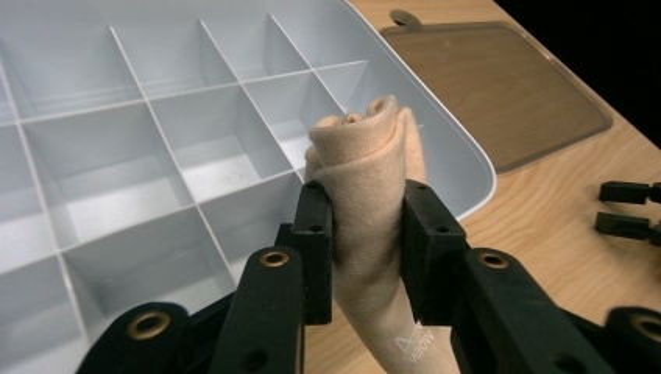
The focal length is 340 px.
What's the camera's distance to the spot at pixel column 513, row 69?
484 millimetres
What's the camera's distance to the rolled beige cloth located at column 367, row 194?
85 millimetres
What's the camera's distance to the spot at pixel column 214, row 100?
234 millimetres
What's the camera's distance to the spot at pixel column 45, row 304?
176 millimetres
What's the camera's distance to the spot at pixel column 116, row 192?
223 millimetres
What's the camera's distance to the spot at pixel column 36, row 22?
210 millimetres
